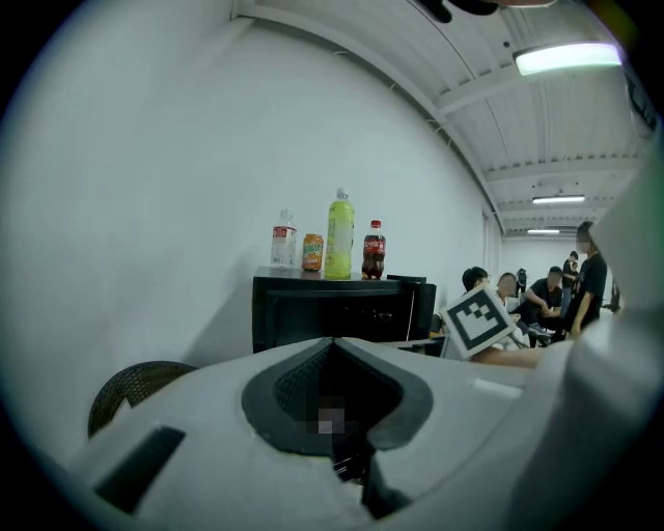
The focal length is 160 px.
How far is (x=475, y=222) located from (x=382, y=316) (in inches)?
116.42

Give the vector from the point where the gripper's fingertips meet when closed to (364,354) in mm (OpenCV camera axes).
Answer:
(12, 2, -25)

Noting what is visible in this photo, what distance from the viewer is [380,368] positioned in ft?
0.215

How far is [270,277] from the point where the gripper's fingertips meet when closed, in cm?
17.7

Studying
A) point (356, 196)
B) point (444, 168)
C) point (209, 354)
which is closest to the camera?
point (209, 354)

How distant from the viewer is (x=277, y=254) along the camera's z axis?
43.5 centimetres

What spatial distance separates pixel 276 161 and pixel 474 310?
789 millimetres

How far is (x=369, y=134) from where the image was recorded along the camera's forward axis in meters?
0.842

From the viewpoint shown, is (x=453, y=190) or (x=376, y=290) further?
(x=453, y=190)

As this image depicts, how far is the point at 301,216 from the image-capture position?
0.670 meters

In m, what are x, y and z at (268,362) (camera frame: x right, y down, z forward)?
(-0.034, 0.054, 0.072)

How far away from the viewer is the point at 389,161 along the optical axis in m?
0.935

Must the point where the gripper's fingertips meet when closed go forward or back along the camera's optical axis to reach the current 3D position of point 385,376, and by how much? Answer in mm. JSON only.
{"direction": "back", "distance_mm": 51}

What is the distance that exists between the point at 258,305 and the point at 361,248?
68.5cm

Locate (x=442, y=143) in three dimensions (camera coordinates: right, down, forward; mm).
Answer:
(1376, -1482, 1421)

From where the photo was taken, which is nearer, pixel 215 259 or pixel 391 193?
pixel 215 259

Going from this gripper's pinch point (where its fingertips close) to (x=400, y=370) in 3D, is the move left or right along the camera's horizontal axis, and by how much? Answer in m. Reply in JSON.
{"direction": "right", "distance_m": 0.024}

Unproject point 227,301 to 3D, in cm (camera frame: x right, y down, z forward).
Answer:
(-41.0, 15.4, 54.1)

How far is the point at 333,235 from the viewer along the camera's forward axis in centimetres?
35.9

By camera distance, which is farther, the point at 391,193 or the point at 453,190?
the point at 453,190

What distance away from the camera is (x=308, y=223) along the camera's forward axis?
2.258 ft

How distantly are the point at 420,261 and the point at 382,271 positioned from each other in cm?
92.6

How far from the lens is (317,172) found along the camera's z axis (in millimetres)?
693

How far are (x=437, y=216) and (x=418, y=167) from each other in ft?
1.590

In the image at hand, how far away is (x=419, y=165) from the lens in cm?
112.5

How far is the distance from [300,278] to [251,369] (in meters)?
0.211

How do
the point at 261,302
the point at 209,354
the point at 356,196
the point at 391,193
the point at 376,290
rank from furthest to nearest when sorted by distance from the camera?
the point at 391,193
the point at 356,196
the point at 209,354
the point at 376,290
the point at 261,302
